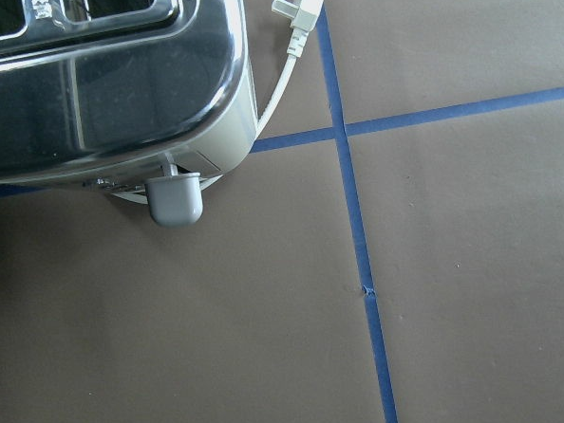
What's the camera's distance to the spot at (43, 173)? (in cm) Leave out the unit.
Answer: 18.0
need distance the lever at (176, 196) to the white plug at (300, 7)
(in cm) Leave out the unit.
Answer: 19.0
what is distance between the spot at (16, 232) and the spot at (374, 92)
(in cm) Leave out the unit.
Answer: 30.9
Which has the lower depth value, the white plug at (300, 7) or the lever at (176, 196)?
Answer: lever
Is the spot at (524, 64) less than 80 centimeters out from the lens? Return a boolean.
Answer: True
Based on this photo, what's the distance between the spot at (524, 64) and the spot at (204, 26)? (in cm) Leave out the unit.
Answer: 30.1
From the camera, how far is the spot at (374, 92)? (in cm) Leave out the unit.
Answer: 36.1
